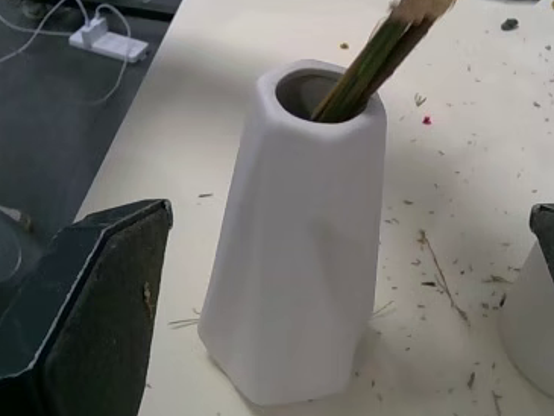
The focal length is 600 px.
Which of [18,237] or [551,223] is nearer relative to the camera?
[551,223]

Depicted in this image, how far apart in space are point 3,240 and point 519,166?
1.166 ft

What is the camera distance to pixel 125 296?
0.081 metres

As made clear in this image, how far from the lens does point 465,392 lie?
0.897 ft

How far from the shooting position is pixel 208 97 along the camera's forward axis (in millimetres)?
408

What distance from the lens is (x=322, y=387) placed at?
0.827 feet

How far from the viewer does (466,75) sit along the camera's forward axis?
1.490ft

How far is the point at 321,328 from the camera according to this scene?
226 mm

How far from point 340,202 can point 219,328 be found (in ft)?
0.299

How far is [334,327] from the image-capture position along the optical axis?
0.227m

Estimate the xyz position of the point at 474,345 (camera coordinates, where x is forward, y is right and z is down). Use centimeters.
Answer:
(29.0, 9.5, 6.6)

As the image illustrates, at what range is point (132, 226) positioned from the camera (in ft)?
0.281

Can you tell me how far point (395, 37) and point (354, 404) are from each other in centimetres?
17.0

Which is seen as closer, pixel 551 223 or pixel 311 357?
pixel 551 223

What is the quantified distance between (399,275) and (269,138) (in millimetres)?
160

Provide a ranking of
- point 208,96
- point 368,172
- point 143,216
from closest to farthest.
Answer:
point 143,216 < point 368,172 < point 208,96

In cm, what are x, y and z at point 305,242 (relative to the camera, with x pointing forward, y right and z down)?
(19.8, 1.0, 1.1)

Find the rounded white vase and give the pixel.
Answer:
(553, 324)
